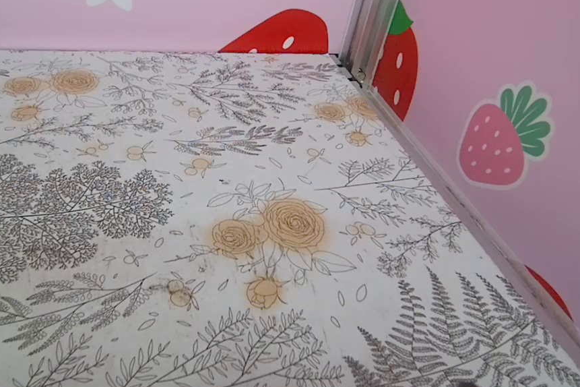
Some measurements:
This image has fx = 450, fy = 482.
Using screen coordinates where y increases downward, is the dy needed to move a cursor from the small red fruit at (294, 31) to the red-pink fruit at (504, 132) positive or negative?
Answer: Positive
If you subtract the horizontal image position of the small red fruit at (294, 31) from that of the red-pink fruit at (504, 132), measured from the left edge, is the result positive?
Answer: Yes
Told to pick the object farther right in the photo, which should the robot choose: the red-pink fruit at (504, 132) or the small red fruit at (294, 31)?
Answer: The red-pink fruit
